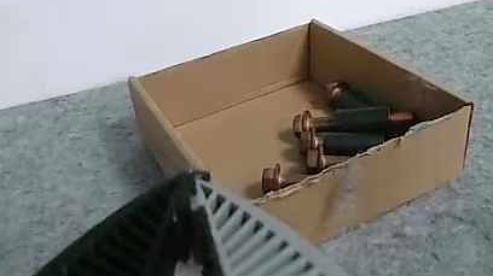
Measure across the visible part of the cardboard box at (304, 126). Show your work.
True size ≈ 18.2 cm
Opposite edges: (175, 66), (435, 187)
Size in the image = √((435 − 175)² + (187 − 66)²) = 287 px
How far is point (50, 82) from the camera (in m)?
0.465
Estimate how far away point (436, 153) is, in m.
0.295
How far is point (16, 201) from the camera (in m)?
0.348
